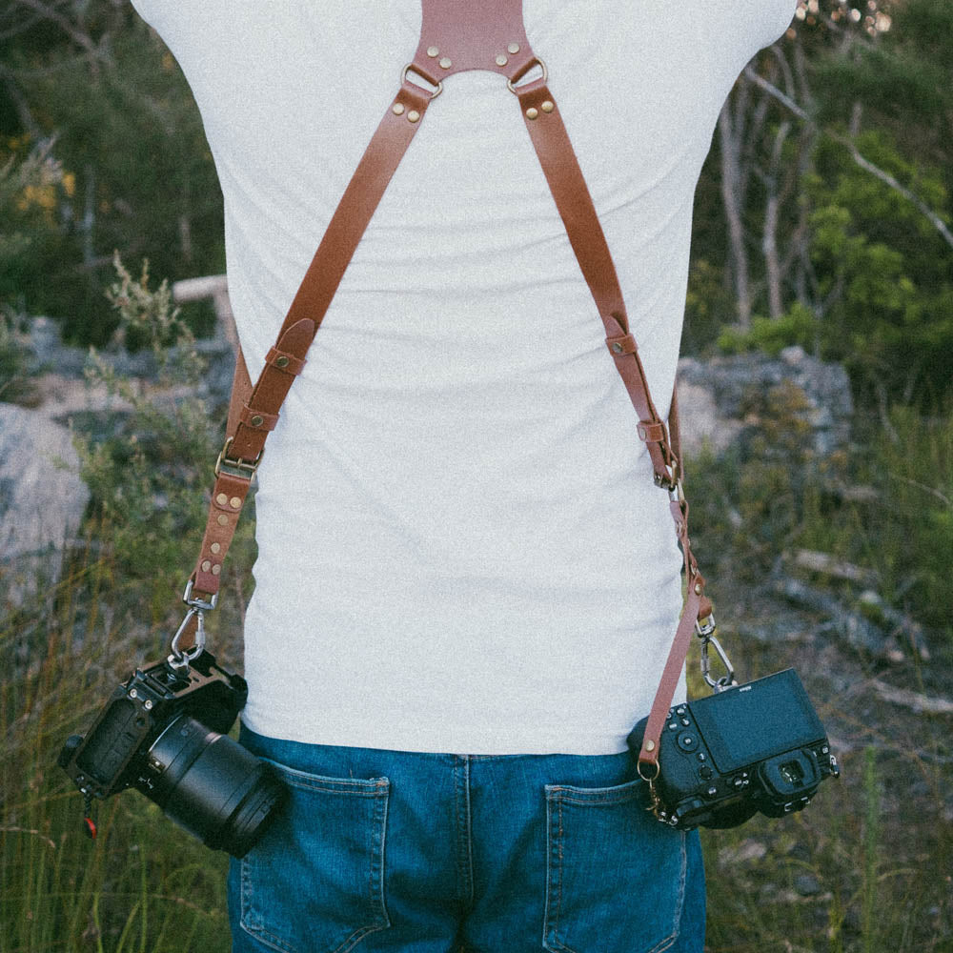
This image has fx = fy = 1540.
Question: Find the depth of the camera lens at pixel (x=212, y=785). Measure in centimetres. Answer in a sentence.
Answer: The camera lens at pixel (x=212, y=785) has a depth from the camera of 99.3 cm.

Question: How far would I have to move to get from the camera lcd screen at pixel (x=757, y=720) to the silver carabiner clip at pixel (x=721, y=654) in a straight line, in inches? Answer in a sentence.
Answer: The direct distance between the camera lcd screen at pixel (x=757, y=720) and the silver carabiner clip at pixel (x=721, y=654) works out to 2.0 in.

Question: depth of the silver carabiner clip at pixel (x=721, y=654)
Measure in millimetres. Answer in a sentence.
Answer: Along the camera's viewing axis, the silver carabiner clip at pixel (x=721, y=654) is 1032 mm out.

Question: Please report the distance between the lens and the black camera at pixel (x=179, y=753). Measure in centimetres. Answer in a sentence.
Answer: The distance between the lens and the black camera at pixel (x=179, y=753) is 103.6 cm.

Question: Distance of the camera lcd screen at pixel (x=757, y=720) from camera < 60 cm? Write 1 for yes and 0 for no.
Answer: 0

